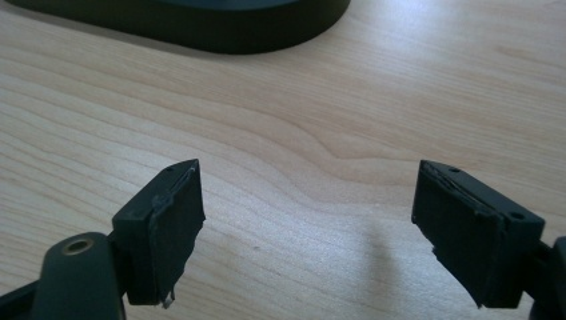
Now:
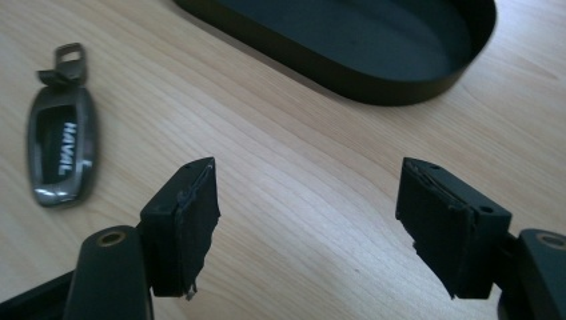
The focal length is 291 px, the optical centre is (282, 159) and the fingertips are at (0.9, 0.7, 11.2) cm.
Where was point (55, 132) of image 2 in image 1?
out of view
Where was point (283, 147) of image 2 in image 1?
[146, 122]
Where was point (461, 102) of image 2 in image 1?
[351, 30]
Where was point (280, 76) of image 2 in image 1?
[139, 49]
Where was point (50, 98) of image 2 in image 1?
out of view
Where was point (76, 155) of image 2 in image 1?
out of view
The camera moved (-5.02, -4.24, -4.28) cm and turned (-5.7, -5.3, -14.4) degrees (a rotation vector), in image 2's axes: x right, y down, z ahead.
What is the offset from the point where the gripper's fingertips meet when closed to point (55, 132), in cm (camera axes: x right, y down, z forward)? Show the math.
Match in image 1: out of view, so can't triangulate
Depth by eye ≈ 18.5 cm
Right of the camera ≈ -14.6 cm
Down from the camera ≈ -1.7 cm
From the fingertips = (right, down, depth) - fingertips = (-14.6, -1.7, 18.5) - (0.9, 0.7, 11.2) = (-15.5, -2.4, 7.3) cm
Between the fingers? no
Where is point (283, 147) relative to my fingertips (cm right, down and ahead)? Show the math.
Match in image 1: (146, 122)
Lens distortion: small
With the camera's turn undone = (146, 122) rotated by (5.7, 5.3, 14.4) degrees = (191, 65)
Shift in x = 191 - 283 = -92 px
Pixels from centre = 191 - 282 = -91 px
Depth = (focal length × move right - pixels from centre × move ahead) / shift = (291 × (-5.02) - (-91) × (-4.28)) / (-92) = (-1460.82 - 389.48) / (-92) = -1850.3 / (-92) = 20.1 cm
Right of the camera = (x - centre x) × depth / focal length = (283 - 282) × 20.1 / 291 = 0.1 cm
Down from the camera = (y - centre y) × depth / focal length = (147 - 159) × 20.1 / 291 = -0.8 cm
From the fingertips = (right, down, depth) - fingertips = (0.1, -0.8, 20.1) - (0.9, 0.7, 11.2) = (-0.8, -1.5, 8.9) cm
Between the fingers? no
